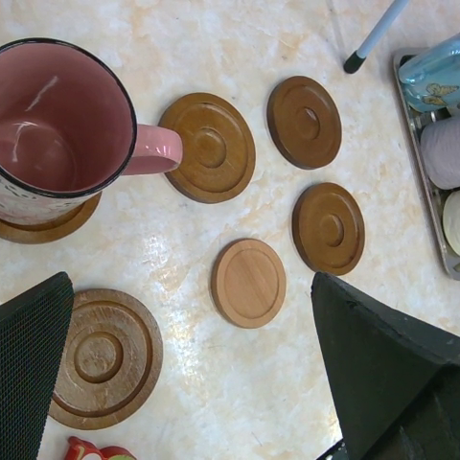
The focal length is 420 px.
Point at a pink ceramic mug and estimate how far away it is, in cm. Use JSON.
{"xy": [57, 138], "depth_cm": 32.4}
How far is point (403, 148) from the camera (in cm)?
58.5
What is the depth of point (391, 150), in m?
0.569
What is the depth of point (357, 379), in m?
0.108
